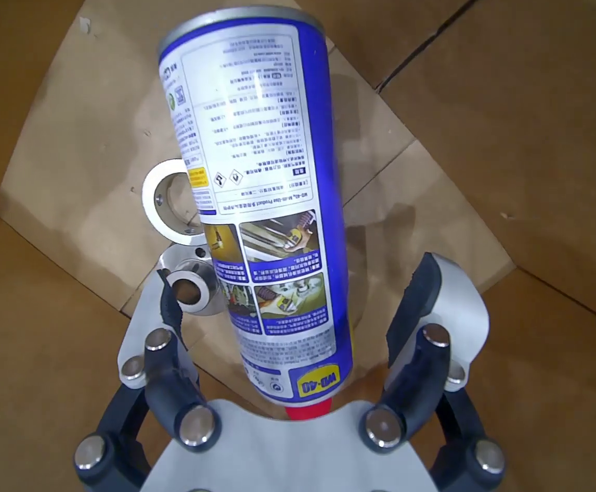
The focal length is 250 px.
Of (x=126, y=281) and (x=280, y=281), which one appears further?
(x=126, y=281)

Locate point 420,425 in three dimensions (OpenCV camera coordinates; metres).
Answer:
(0.031, 0.045, 0.061)

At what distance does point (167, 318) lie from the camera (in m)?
0.091

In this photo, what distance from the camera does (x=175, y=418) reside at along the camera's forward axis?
6.0 cm

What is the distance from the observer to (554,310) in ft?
0.407

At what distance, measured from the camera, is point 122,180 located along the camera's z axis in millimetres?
154

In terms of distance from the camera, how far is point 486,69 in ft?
0.200

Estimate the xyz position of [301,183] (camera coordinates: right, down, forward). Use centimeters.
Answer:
(0.1, -2.0, 8.5)

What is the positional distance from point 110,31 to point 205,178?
127 mm

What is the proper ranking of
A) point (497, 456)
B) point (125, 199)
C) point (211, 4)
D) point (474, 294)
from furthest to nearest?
point (125, 199) → point (211, 4) → point (474, 294) → point (497, 456)

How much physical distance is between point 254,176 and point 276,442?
7.1 cm

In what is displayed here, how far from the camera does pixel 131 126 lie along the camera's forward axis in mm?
144

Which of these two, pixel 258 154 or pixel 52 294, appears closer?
pixel 258 154

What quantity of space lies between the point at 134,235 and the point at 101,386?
93 mm

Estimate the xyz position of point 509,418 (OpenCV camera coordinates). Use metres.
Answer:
(0.096, 0.079, 0.107)

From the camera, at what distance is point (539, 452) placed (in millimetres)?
89

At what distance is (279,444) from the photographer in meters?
0.055

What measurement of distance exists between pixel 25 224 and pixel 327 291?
21.5 centimetres

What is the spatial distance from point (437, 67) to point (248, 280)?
97 mm

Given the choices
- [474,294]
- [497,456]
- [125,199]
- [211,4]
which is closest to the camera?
[497,456]

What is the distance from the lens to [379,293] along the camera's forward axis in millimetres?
174

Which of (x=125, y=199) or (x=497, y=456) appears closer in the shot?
(x=497, y=456)

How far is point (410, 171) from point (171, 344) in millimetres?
146
